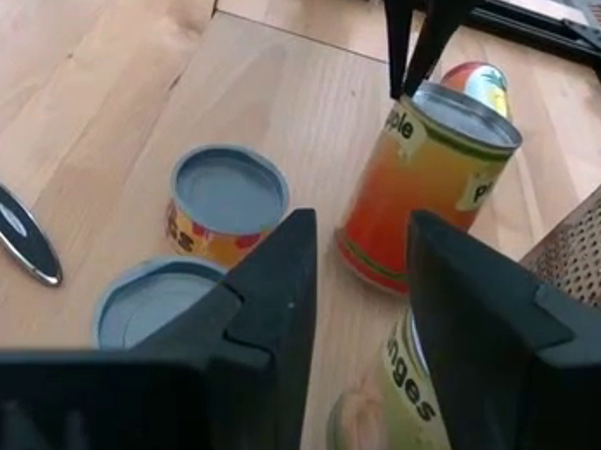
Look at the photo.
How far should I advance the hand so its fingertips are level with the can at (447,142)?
6.1 inches

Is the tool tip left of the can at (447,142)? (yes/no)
yes

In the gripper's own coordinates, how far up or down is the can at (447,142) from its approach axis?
1.4 inches down

